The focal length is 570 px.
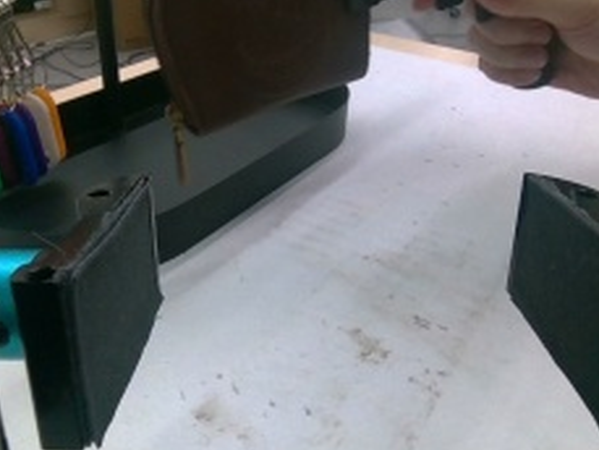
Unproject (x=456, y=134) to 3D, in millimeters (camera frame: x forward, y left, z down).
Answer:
(439, -121, -70)

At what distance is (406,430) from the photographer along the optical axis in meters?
0.217

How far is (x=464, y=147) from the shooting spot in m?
0.420

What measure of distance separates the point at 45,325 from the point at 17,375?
18.4cm

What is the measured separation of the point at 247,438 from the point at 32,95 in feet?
0.752

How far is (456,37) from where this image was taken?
2907mm

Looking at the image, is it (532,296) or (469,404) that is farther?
(469,404)

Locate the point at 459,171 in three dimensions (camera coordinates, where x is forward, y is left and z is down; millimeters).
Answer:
(389, -108, -37)

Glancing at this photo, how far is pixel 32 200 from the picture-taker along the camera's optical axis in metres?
0.334

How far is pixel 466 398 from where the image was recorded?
0.230 metres

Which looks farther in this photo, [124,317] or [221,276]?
[221,276]

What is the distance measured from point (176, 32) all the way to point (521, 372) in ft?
0.657

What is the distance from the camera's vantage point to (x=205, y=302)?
0.886 ft

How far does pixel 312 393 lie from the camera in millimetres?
228

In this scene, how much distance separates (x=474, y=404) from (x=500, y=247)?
4.52 inches

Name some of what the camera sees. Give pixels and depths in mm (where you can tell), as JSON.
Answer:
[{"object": "pouch", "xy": [255, 11], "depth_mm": 238}, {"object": "tray", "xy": [163, 189]}]

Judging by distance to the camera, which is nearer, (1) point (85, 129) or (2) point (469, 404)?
(2) point (469, 404)

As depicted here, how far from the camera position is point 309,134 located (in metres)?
0.370
